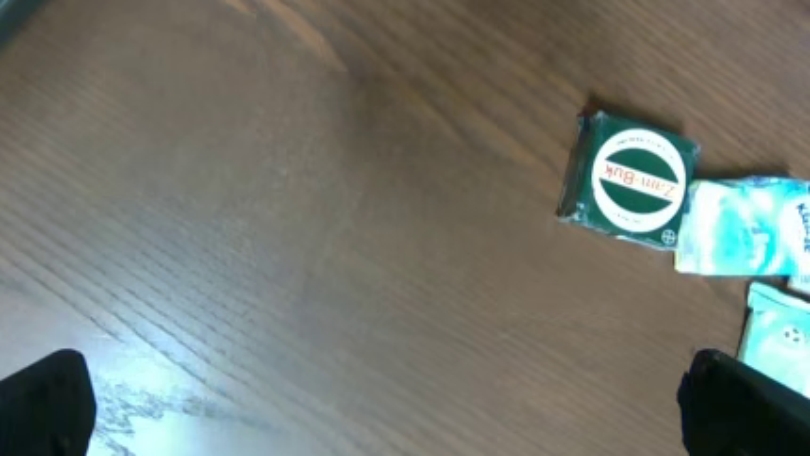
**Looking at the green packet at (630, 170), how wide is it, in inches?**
2.5 inches

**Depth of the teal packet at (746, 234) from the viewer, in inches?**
13.1 inches

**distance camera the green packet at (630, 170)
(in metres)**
0.331 metres

